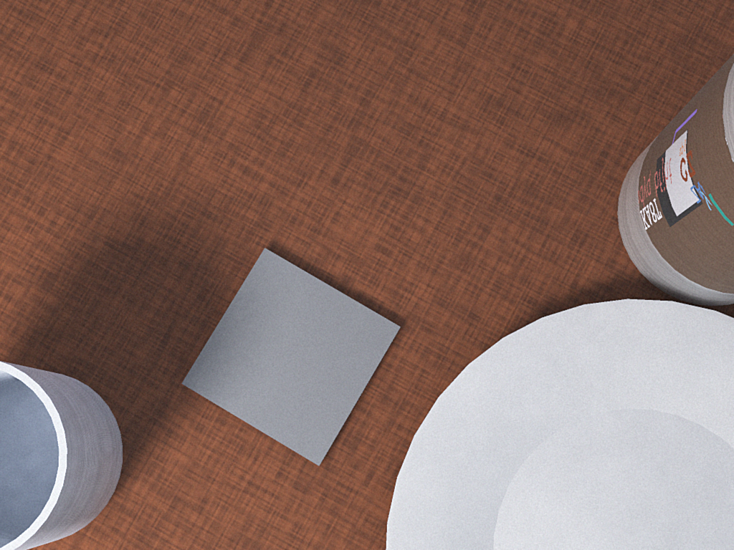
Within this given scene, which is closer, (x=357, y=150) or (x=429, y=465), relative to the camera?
(x=429, y=465)

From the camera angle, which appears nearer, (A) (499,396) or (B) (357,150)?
(A) (499,396)

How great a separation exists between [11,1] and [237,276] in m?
0.181

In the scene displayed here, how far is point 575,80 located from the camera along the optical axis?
0.520 meters

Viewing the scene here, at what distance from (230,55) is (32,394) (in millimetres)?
189

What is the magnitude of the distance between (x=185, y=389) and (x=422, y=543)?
0.429 feet

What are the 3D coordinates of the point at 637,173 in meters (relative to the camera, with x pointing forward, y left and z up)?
(0.478, -0.122, 0.046)

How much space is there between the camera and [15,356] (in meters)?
0.500

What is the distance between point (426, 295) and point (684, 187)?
142 mm

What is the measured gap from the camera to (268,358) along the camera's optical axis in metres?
0.494

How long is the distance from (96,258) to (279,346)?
0.324ft

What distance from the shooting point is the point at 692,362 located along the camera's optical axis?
485 mm

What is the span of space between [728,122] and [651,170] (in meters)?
0.097

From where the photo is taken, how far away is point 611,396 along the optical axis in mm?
489

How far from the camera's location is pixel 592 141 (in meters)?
0.515

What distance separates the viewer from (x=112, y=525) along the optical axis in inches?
19.19

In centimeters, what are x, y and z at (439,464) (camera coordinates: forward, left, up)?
(47.6, -3.3, -8.5)

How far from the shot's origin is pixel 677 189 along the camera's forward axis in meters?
0.414

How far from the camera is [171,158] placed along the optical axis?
1.688 feet

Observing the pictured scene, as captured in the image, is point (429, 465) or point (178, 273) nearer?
point (429, 465)

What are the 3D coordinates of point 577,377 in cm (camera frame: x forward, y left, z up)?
(48.6, -9.7, -4.7)
